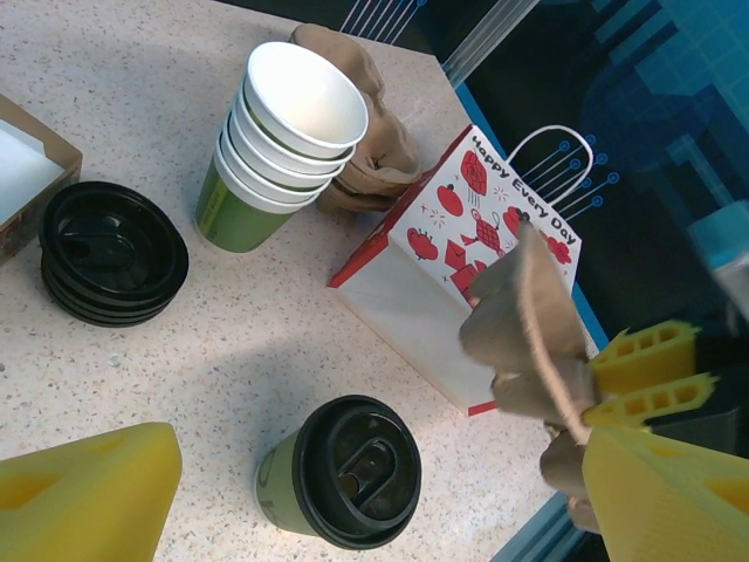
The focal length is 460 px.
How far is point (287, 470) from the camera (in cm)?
27.2
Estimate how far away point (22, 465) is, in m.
0.07
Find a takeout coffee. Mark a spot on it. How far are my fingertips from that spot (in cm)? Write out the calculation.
Where the fingertips would meet: at (380, 447), depth ≈ 9.3 cm
Takeout coffee: at (345, 472), depth ≈ 26.1 cm
Forward = object depth - fingertip depth = 26.1 - 9.3 = 16.8 cm
Right of the fingertips ≈ -1.8 cm
Down from the fingertips ≈ 7.6 cm
Straight-line distance = √(forward² + right² + down²) = √(16.8² + (-1.8)² + 7.6²) = 18.5 cm
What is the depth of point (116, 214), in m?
0.32
